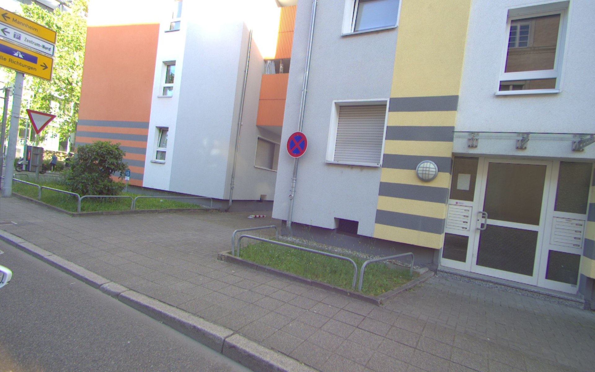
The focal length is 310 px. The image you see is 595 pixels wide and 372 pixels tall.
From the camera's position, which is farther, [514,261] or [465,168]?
[465,168]

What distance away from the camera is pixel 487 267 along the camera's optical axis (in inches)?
222

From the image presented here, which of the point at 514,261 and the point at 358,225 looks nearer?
the point at 514,261

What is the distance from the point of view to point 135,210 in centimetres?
923

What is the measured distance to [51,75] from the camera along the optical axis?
394 inches

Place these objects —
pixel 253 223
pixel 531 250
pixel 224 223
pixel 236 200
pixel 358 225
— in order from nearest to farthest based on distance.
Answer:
pixel 531 250 → pixel 358 225 → pixel 224 223 → pixel 253 223 → pixel 236 200

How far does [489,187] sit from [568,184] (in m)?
1.14

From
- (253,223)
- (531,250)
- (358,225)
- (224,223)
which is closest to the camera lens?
(531,250)

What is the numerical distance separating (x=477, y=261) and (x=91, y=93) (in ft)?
59.4

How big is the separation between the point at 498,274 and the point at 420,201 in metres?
1.85

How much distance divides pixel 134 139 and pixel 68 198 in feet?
17.9

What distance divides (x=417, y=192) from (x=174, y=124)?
35.4 feet

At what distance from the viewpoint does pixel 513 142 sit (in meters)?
5.25

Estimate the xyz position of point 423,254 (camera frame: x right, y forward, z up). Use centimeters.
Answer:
(243, 595, -113)

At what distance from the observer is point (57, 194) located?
966 cm

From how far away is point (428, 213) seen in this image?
19.1 feet

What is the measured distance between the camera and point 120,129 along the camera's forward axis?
1455 cm

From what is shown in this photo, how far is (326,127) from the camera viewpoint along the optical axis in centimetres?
696

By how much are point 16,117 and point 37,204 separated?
3110 centimetres

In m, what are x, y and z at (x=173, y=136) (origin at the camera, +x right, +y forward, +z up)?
(-5.37, 13.07, 2.40)

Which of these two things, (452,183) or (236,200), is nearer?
(452,183)

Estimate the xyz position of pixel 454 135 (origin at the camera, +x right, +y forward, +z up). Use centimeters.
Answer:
(287, 564, 105)

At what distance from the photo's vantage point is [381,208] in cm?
628
